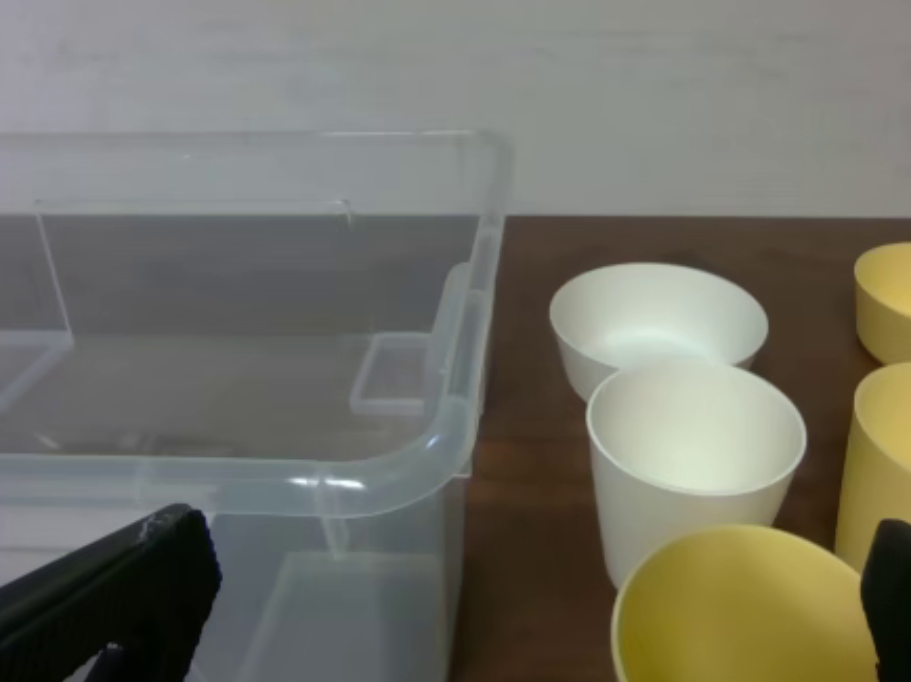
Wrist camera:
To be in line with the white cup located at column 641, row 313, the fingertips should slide 69 mm to the right.
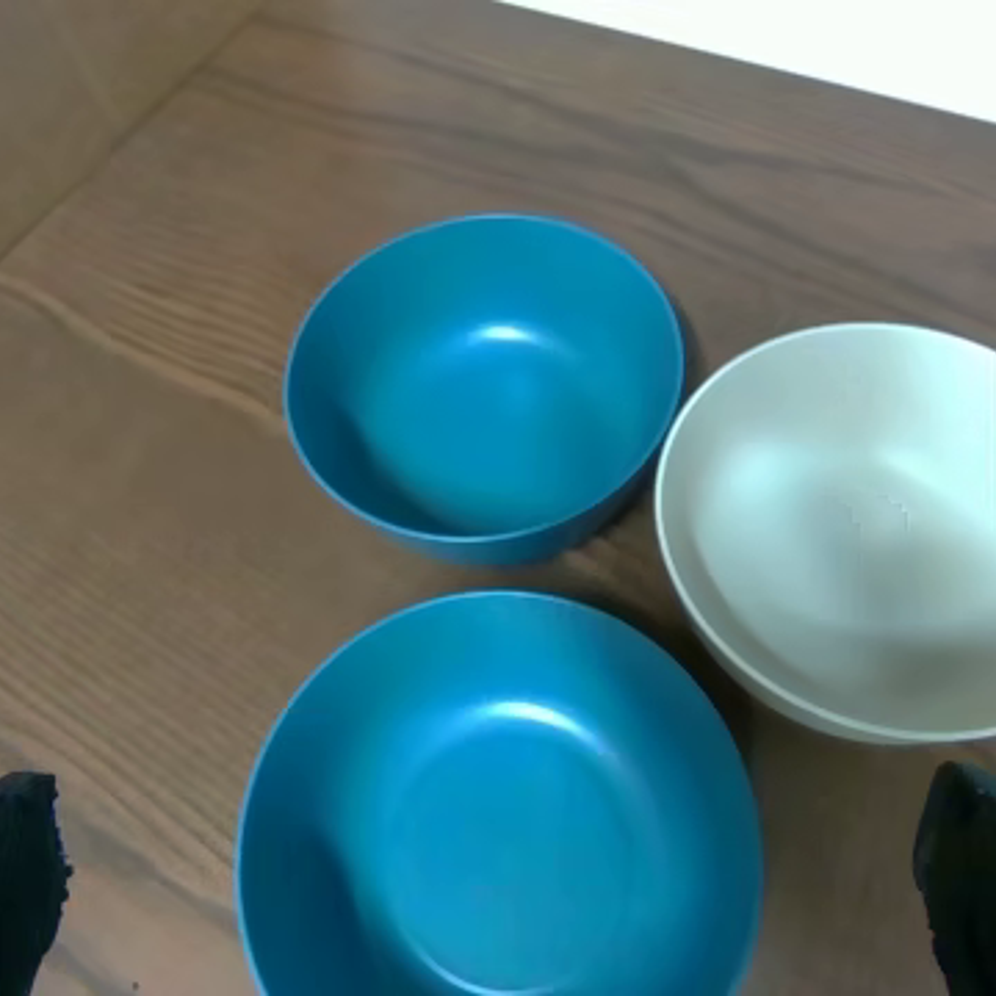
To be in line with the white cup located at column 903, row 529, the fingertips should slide 185 mm to the right.
